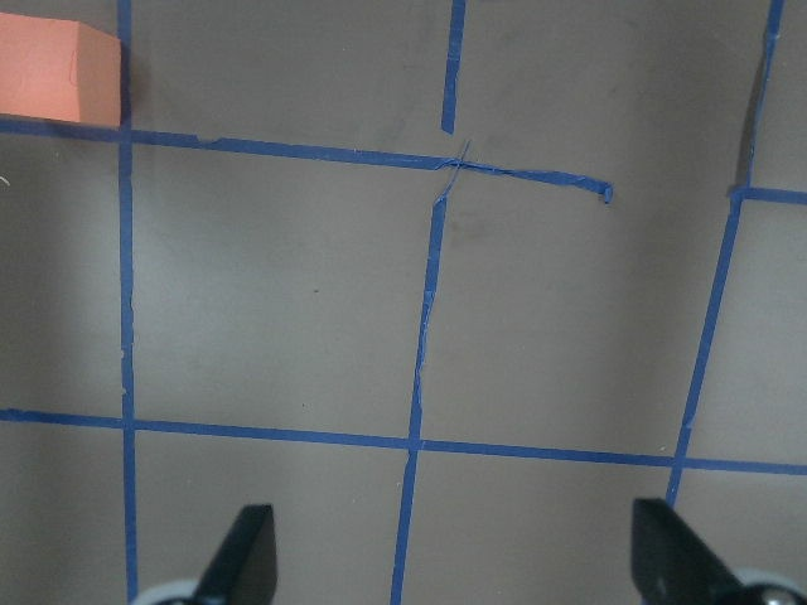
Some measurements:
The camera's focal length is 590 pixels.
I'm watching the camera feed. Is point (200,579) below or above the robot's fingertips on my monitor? below
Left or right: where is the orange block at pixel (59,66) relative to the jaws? left
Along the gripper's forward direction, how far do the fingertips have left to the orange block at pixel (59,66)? 0.235 metres
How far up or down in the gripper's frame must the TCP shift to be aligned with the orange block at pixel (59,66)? up 0.189 metres
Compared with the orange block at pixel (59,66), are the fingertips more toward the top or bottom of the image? bottom
